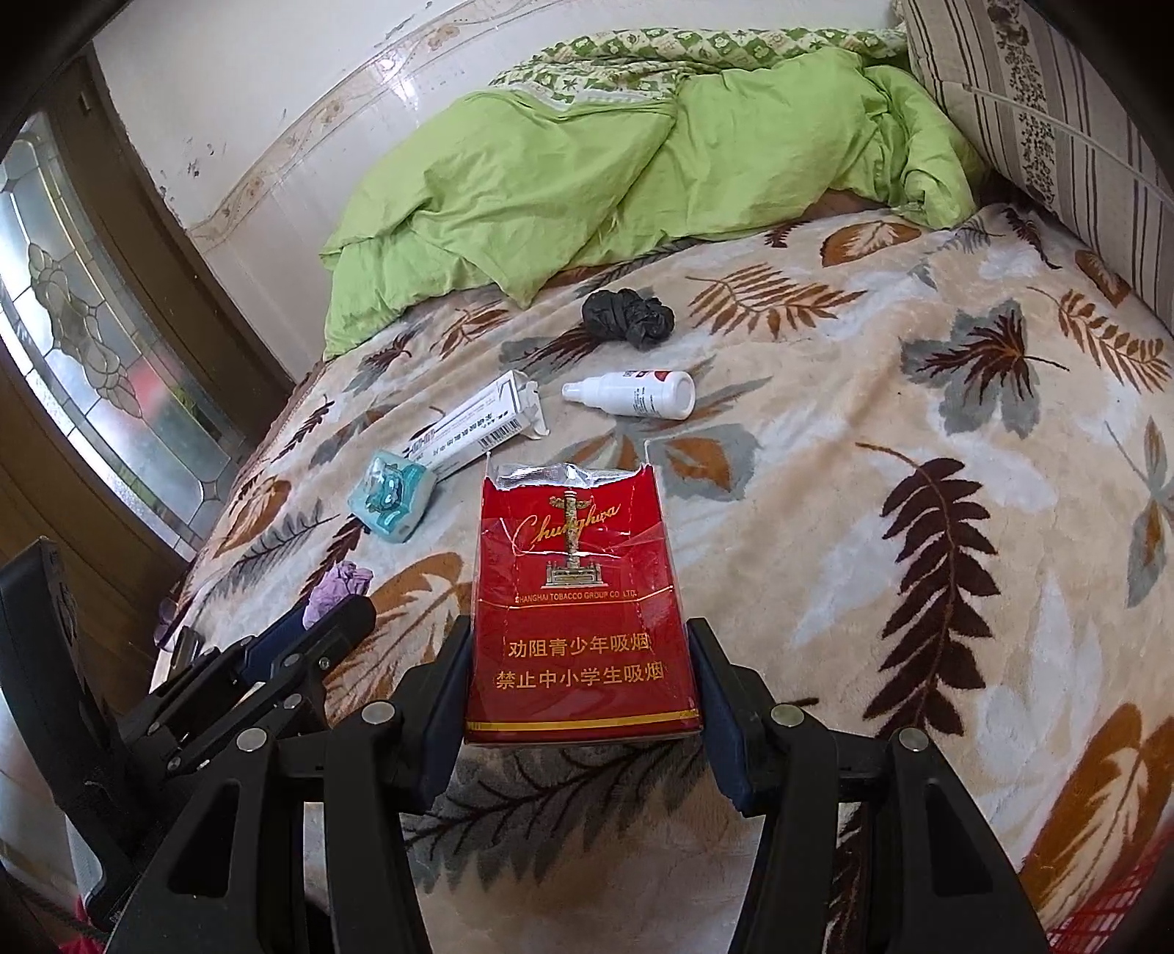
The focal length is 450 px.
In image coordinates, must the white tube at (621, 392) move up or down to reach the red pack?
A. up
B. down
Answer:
B
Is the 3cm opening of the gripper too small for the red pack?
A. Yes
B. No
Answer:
A
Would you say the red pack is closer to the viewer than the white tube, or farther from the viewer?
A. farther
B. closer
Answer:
B
